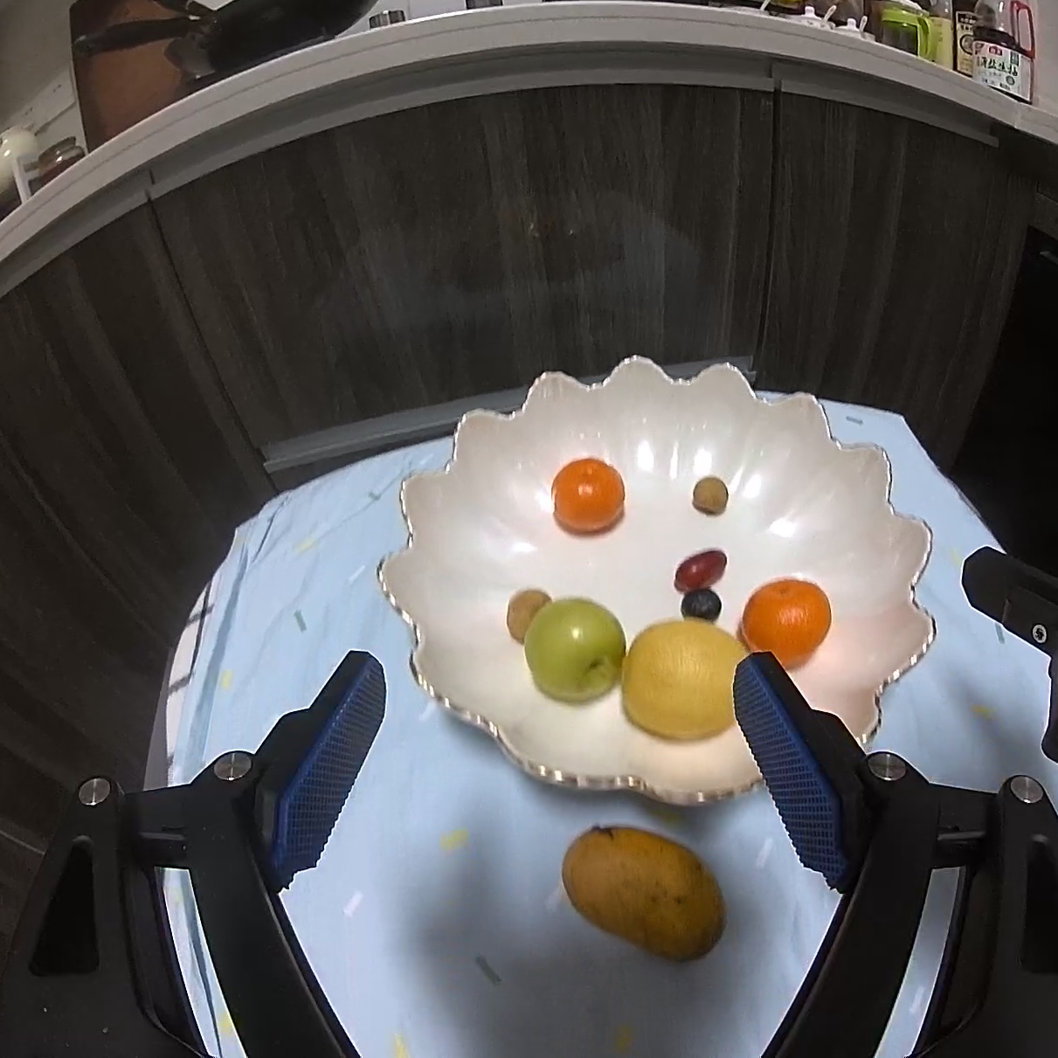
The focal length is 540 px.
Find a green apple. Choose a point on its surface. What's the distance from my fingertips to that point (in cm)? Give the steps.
Where the fingertips would meet: pixel (558, 657), depth ≈ 13.1 cm
Green apple: pixel (575, 650), depth ≈ 23.5 cm
Ahead = object depth − fingertip depth = 23.5 − 13.1 = 10.4 cm
Right of the fingertips ≈ 0.7 cm
Down from the fingertips ≈ 2.5 cm
Distance = √(ahead² + right² + down²) = √(10.4² + 0.7² + 2.5²) = 10.7 cm
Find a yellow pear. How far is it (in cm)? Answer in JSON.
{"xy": [680, 679], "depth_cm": 21.1}
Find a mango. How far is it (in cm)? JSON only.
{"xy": [642, 893], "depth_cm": 16.8}
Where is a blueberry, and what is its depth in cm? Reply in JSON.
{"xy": [701, 605], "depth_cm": 27.7}
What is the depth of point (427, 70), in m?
0.309
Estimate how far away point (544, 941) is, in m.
0.178
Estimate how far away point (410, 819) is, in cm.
22.0
